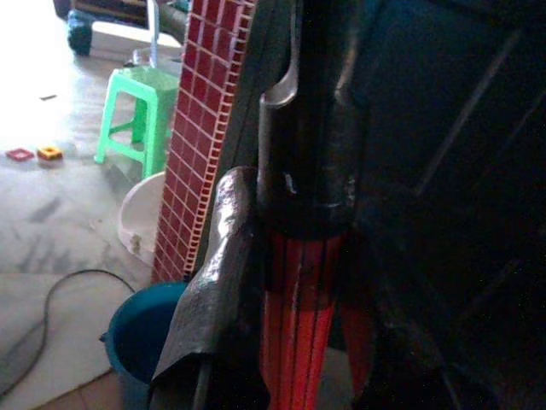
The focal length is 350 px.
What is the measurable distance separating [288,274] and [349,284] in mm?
15

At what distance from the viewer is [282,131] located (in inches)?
2.64

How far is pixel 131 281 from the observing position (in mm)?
1067

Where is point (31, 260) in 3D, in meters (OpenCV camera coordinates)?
(-0.729, 0.169, 1.034)

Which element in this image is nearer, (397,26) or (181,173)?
(397,26)

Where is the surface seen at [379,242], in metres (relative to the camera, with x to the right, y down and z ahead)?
(0.022, 0.008, 0.074)

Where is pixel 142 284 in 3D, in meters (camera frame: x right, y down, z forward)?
(-0.414, 0.249, 1.071)

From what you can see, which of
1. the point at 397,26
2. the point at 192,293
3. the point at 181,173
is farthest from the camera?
the point at 181,173

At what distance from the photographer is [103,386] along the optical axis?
82.3cm

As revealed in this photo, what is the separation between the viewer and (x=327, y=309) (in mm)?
93

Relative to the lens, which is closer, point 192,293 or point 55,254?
point 192,293

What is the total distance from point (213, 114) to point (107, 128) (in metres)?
0.953

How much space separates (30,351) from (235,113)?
75.9cm

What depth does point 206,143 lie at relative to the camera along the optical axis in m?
0.718

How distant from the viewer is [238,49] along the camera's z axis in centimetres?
61.1

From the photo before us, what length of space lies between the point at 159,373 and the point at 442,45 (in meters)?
0.726

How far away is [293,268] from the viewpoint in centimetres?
8.2

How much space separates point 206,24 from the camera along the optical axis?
0.651m

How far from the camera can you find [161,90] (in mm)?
1345

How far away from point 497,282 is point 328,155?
1.025m

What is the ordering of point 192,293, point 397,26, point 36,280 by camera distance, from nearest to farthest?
point 192,293
point 397,26
point 36,280

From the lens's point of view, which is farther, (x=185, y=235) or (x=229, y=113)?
(x=185, y=235)
